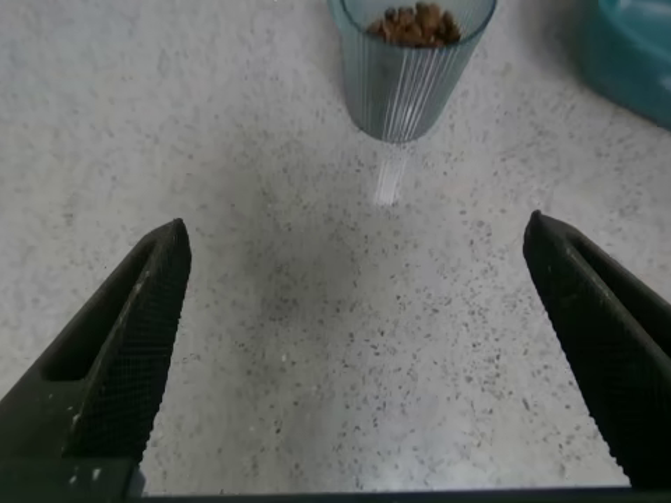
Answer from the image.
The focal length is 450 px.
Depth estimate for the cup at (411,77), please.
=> 25.9 cm
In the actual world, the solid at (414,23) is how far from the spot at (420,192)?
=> 11.7 cm
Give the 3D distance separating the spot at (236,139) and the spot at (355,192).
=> 10.1 cm
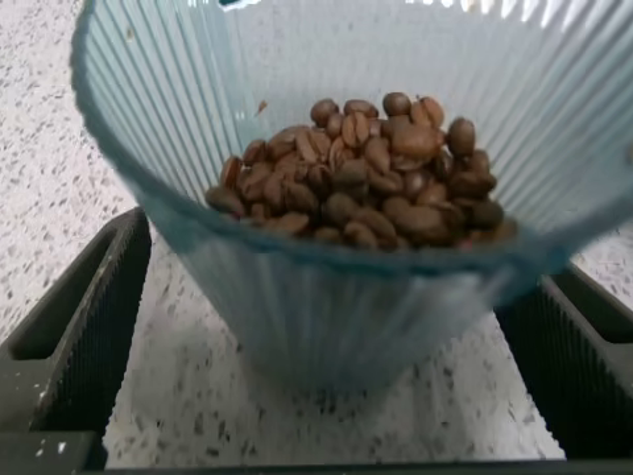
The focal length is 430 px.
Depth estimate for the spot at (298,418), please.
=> 13.5 cm
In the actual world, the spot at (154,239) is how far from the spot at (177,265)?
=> 1.6 cm
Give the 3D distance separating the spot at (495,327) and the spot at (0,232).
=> 19.5 cm
